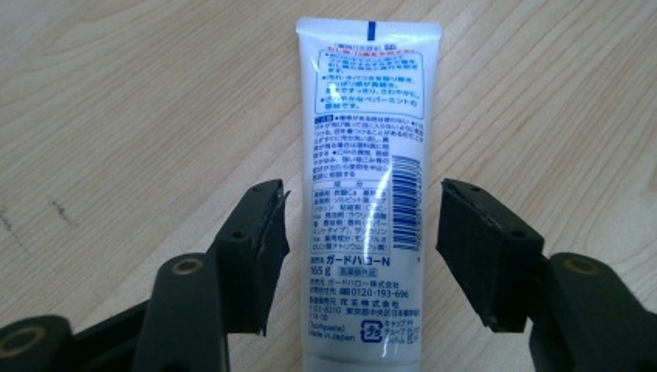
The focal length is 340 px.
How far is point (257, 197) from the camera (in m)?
0.09
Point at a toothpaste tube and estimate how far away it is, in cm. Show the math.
Pixel: (364, 192)
Endpoints: (304, 194), (423, 194)
Size in pixels = 423 - 304 = 119 px
Real size ≈ 4.2 cm
Distance = focal length * real size / size in pixels = 340 * 4.2 / 119 = 12.0 cm
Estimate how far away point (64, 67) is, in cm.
15.4
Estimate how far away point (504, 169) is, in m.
0.14
